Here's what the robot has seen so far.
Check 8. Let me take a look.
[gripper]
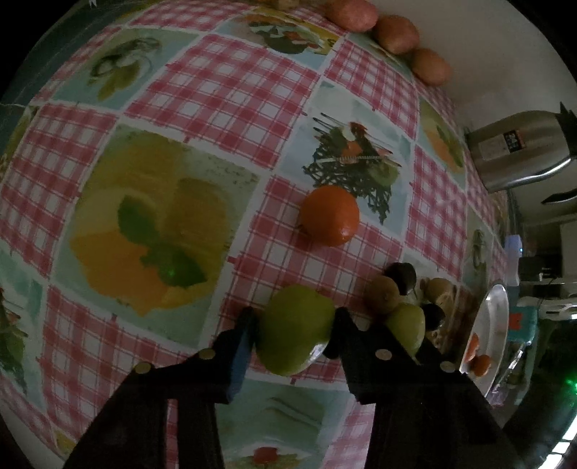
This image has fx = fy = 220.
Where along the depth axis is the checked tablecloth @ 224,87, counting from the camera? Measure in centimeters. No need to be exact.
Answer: 13cm
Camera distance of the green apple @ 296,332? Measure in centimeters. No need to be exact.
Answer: 10cm
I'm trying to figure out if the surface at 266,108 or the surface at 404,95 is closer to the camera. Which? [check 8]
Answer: the surface at 266,108
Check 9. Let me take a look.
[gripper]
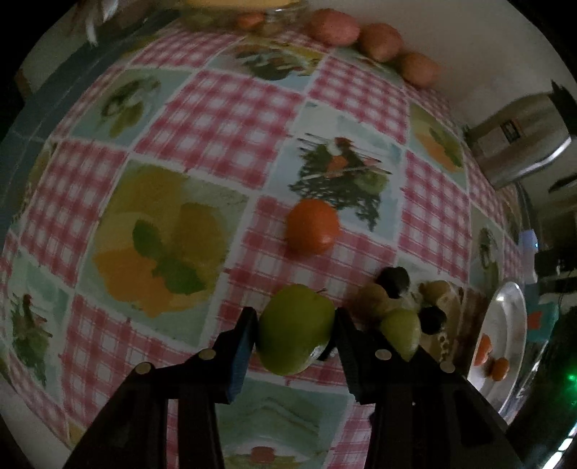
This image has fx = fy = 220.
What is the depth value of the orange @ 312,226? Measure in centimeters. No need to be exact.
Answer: 14cm
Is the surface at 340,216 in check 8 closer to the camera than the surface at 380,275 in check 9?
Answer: yes
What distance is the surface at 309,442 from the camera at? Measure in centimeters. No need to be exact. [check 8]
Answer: 13cm
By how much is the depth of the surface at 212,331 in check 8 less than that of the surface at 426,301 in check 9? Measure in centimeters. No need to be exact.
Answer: 6cm
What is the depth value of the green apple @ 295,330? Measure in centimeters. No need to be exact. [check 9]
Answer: 10cm
